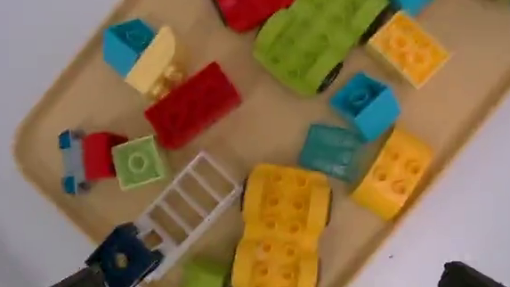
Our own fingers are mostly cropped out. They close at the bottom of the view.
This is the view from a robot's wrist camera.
Would you say the red brick at (191, 106) is left or right of the gripper?
left
Relative to where the hand is now, is the translucent teal block left or right?
right
What is the two-direction offset between the gripper axis and the green car (centimetres)?
3 to the right, then 5 up
Report the distance the tray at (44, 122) lies ahead of the fingertips along the gripper's heading. [centimetres]
20
Is the target, the yellow brick at (395, 173), left or right of where the fingers are?
right
